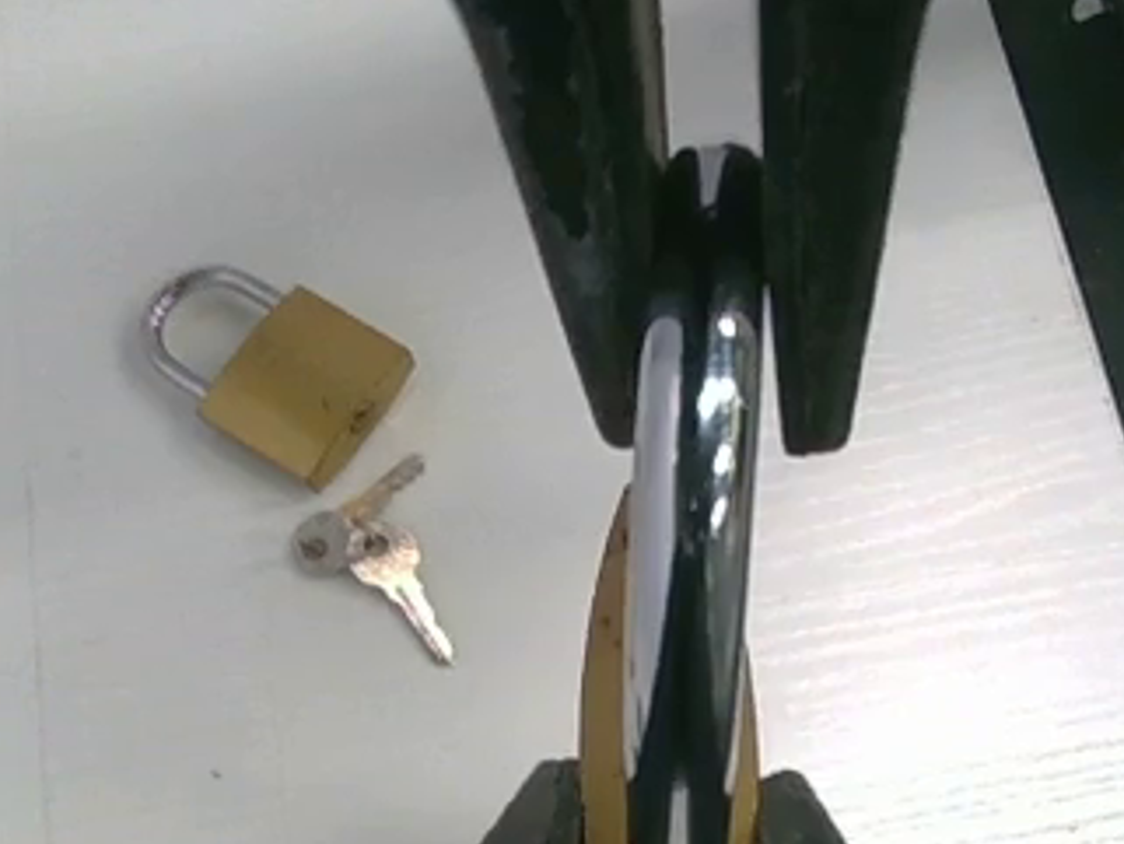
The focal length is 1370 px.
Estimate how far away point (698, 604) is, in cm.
9.3
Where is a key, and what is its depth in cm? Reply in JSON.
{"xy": [386, 555], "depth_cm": 28.8}
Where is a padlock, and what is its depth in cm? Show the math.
Location: (316, 376)
Opposite edges: (223, 433), (309, 292)
Apparent size = √((309 − 223)² + (433 − 292)²) = 165 px
Real size ≈ 3.6 cm
Depth = focal length × real size / apparent size = 1370 × 3.6 / 165 = 29.9 cm
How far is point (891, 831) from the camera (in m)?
0.275
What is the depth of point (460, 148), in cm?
32.0
